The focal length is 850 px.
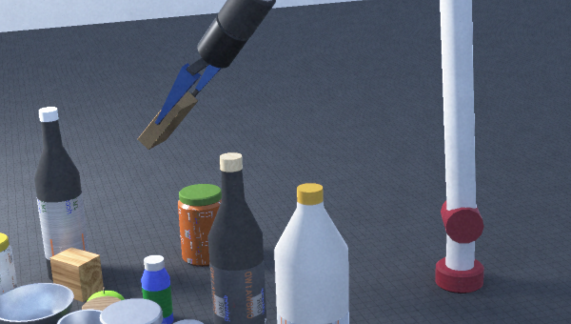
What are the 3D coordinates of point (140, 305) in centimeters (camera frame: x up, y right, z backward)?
(-17.9, -18.2, -105.7)

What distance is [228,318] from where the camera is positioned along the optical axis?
1177 mm

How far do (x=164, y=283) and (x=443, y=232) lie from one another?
58.7 cm

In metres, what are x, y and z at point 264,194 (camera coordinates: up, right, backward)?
(-0.071, -0.046, -1.842)

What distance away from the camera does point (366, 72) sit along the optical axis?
2.908 meters

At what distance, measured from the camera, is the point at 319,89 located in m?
2.718

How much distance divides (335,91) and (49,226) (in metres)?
1.398

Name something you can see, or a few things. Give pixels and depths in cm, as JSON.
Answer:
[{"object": "bottle", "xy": [312, 312], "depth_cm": 98.9}, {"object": "jar", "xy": [197, 221], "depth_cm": 147.8}]

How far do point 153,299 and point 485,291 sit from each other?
53.8 cm

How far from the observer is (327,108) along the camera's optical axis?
2497mm

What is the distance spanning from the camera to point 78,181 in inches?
56.77

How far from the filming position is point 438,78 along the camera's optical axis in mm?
2793

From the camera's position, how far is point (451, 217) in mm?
1349

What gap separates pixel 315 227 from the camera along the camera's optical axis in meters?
0.977

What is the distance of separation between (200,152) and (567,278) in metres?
1.010
